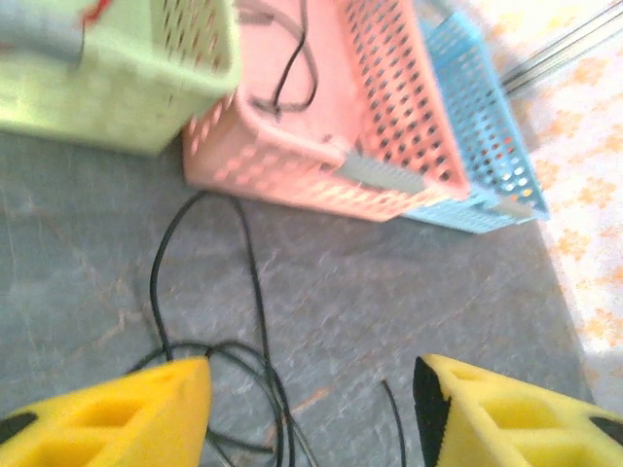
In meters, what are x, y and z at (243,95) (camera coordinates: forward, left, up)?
(0.175, 0.029, 0.063)

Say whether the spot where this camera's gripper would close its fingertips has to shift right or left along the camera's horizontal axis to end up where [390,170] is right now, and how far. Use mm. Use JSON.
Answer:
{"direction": "right", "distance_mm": 50}

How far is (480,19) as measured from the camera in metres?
0.628

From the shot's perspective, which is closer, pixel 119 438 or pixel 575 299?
pixel 119 438

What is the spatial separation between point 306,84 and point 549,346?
476 mm

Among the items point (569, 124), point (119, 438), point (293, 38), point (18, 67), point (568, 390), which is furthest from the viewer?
point (569, 124)

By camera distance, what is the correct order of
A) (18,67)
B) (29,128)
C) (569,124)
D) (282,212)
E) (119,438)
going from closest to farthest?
(119,438) < (18,67) < (29,128) < (282,212) < (569,124)

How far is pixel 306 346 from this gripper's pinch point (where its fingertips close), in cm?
16.4

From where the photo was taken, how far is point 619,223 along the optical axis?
2.028 feet

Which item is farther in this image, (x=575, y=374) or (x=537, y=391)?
(x=575, y=374)

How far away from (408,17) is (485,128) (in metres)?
0.211

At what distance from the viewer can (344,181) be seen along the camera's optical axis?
249mm

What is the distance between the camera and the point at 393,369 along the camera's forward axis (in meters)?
0.301

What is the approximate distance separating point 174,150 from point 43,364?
137 millimetres

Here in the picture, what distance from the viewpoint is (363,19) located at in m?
0.407

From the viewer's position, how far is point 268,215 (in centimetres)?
27.2

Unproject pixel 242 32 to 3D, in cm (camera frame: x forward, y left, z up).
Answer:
(31.8, 5.4, 16.9)

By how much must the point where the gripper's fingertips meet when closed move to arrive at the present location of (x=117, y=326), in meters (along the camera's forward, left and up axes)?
(0.090, 0.093, -0.010)

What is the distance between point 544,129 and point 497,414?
80.9 centimetres

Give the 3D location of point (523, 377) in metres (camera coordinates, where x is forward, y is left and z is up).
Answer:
(0.437, -0.250, -0.166)

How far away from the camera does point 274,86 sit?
0.320 metres

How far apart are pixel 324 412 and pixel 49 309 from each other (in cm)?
16.7

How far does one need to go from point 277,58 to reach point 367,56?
0.361 feet

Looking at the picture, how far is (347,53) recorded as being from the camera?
1.372ft

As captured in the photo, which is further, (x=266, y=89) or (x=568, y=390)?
(x=568, y=390)

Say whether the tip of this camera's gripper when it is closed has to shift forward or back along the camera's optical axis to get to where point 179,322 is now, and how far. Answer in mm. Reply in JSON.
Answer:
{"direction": "forward", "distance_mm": 111}

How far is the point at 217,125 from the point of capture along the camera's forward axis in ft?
0.644
